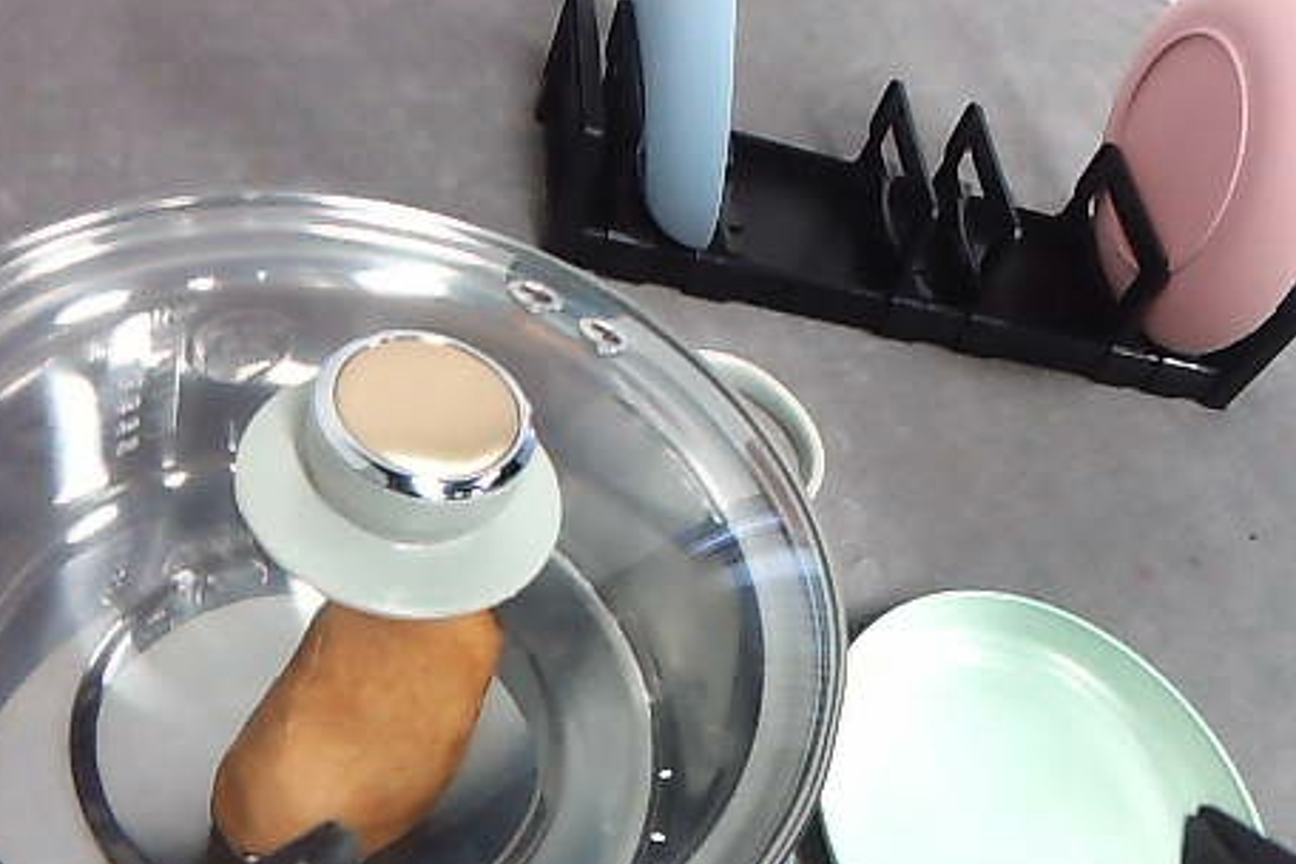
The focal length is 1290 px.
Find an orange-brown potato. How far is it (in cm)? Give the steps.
Location: (351, 740)
Endpoints: (279, 677), (448, 786)
Size in the image = √((448 - 279)² + (786 - 677)²) = 201 px
True size ≈ 5.1 cm
Distance = focal length × true size / size in the image = 1290 × 5.1 / 201 = 32.7 cm
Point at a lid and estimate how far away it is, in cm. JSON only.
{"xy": [75, 626], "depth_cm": 37.0}
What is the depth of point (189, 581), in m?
0.400
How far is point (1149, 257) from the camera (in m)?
0.691
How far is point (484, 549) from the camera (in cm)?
28.7
